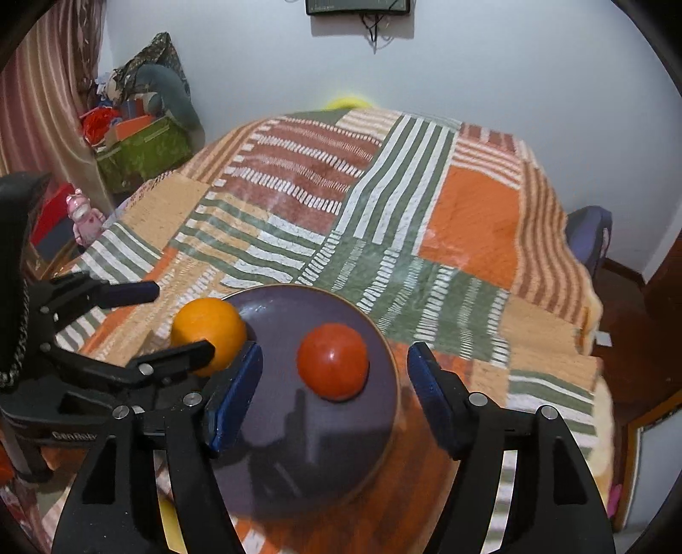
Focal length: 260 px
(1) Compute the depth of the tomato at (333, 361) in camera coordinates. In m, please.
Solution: Approx. 0.153 m.
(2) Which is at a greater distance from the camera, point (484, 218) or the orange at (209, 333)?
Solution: Point (484, 218).
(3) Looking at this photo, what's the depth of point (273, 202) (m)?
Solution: Approx. 0.315 m.
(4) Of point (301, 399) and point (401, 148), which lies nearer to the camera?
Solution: Point (301, 399).
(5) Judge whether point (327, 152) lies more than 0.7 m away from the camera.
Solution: No.
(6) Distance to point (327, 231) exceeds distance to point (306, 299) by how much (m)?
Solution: Approx. 0.089 m.
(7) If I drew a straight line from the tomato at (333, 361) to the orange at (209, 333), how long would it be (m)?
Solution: Approx. 0.089 m.
